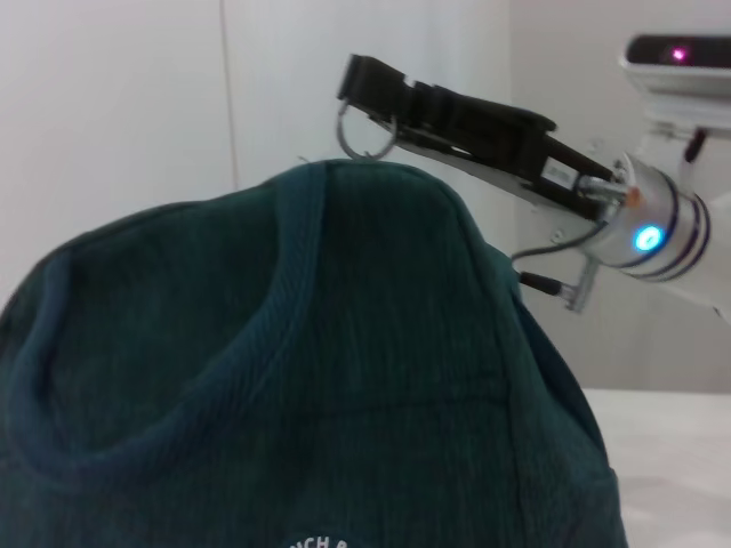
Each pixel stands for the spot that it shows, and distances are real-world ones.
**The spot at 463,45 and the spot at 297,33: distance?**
Approximately 59.1 centimeters.

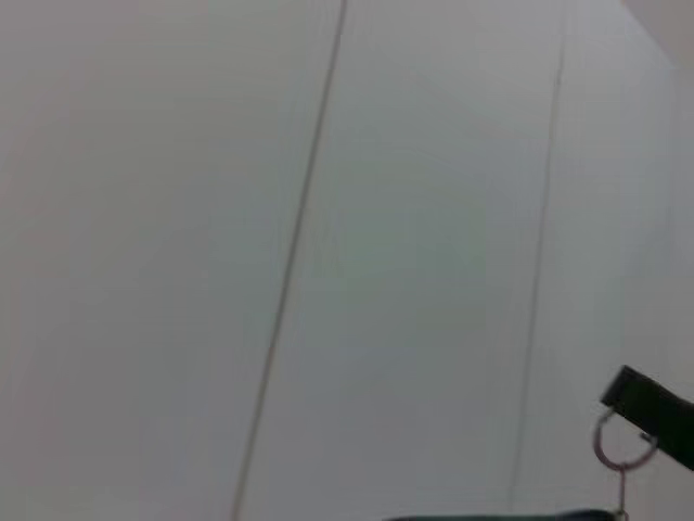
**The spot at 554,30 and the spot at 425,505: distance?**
Approximately 61.6 centimeters.

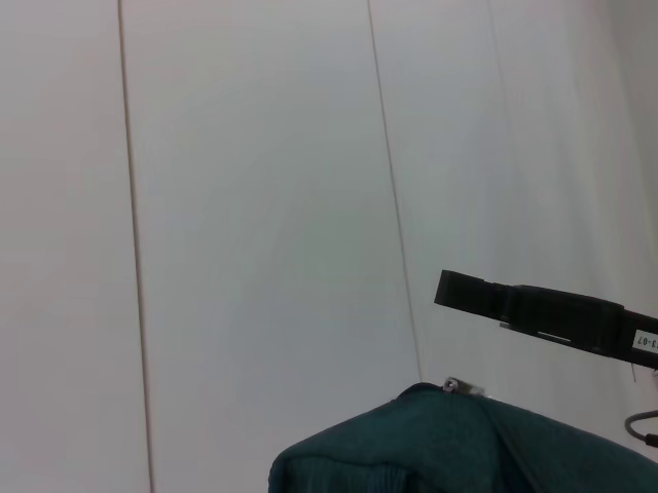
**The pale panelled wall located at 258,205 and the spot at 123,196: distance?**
Approximately 14.5 centimeters.

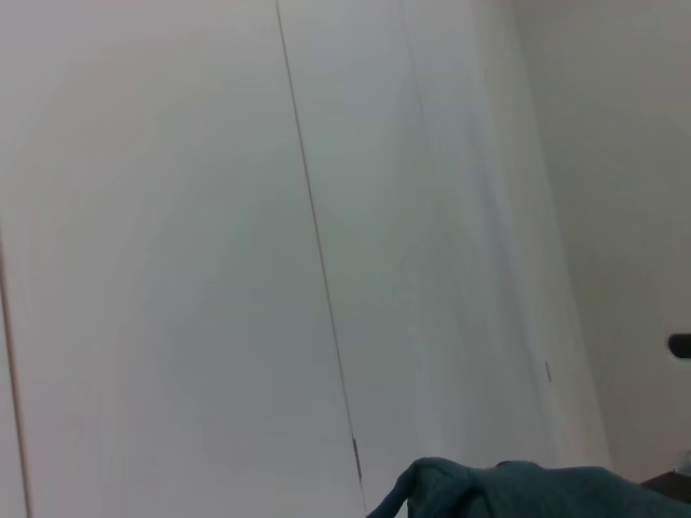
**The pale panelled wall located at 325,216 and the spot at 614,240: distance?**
Approximately 106.9 centimeters.

